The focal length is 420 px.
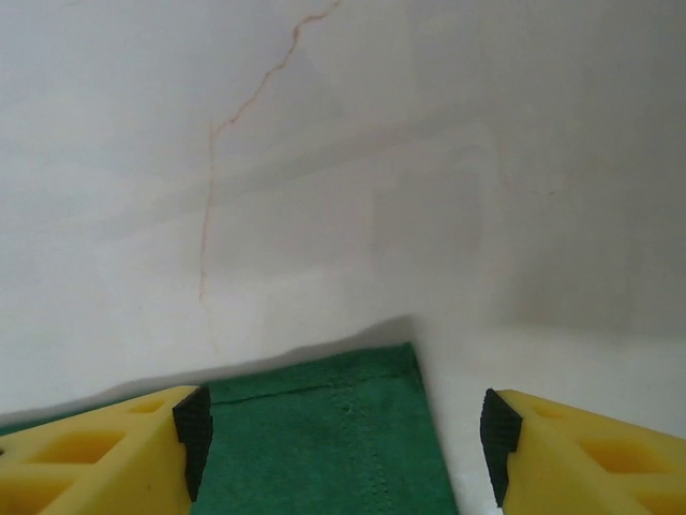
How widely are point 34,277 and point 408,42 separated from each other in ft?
0.451

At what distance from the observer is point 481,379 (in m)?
0.116

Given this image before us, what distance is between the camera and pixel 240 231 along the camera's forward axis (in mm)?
123

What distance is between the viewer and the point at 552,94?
0.344 feet

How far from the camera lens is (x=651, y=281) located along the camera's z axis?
0.105 m

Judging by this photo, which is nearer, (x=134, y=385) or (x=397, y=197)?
(x=397, y=197)

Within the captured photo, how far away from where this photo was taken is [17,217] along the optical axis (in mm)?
136

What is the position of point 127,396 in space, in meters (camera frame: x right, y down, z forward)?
(-0.070, 0.045, 0.136)

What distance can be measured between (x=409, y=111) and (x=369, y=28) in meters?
0.024

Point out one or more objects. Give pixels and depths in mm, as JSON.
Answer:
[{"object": "t-shirt", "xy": [331, 429], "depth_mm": 125}]

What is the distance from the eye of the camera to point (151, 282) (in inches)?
5.13

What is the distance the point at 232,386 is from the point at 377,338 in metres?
0.048

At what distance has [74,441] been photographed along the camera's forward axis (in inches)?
2.76

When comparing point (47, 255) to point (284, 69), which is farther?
point (47, 255)

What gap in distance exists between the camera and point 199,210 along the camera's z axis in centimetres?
12.5

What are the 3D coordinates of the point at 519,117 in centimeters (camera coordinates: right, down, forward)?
(4.5, -3.6, 10.7)

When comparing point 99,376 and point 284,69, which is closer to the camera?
point 284,69

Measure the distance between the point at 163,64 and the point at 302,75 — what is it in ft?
0.139
